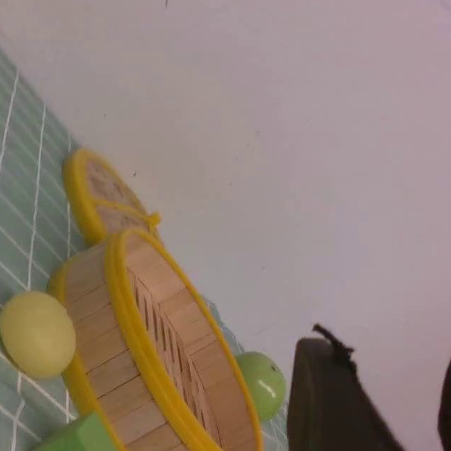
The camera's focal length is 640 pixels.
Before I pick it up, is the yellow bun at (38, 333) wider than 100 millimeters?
no
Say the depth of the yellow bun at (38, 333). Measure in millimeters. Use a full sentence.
From the viewpoint of this photo, the yellow bun at (38, 333) is 384 millimeters away.
